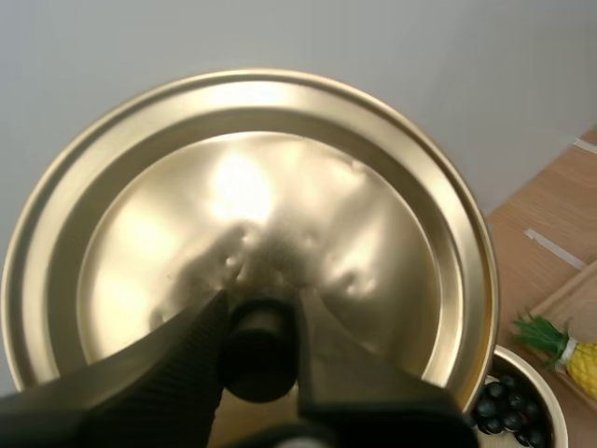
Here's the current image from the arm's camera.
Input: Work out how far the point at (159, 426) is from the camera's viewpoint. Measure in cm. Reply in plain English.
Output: 7.4 cm or so.
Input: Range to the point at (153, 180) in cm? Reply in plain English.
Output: That's 13.3 cm.
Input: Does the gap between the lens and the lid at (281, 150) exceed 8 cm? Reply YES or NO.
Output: YES.
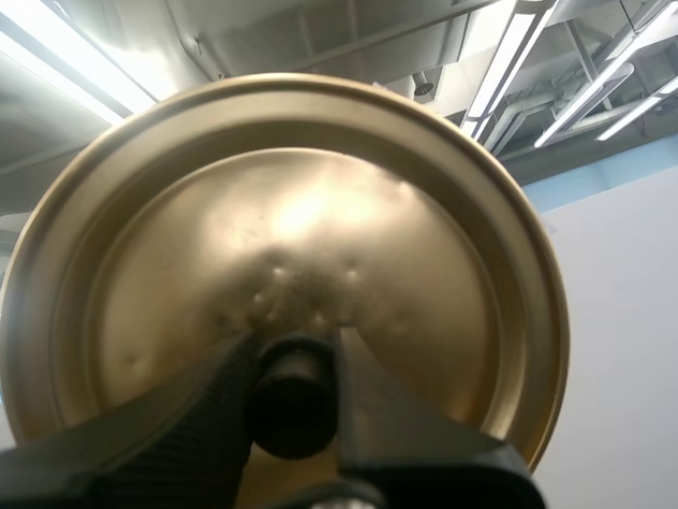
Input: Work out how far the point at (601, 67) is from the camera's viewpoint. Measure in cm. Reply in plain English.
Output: 269.9 cm or so.
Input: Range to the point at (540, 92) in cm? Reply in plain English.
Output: That's 334.0 cm.
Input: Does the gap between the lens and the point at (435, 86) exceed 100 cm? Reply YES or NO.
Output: YES.
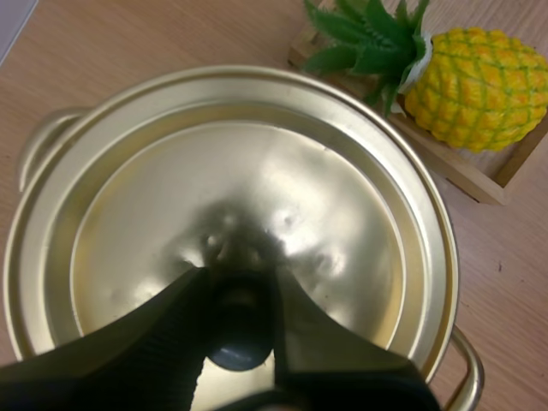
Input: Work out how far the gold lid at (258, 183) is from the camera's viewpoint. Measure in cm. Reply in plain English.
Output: 13.3 cm or so.
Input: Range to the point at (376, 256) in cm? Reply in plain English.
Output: That's 13.9 cm.
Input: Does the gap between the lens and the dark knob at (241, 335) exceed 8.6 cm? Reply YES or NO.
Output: YES.
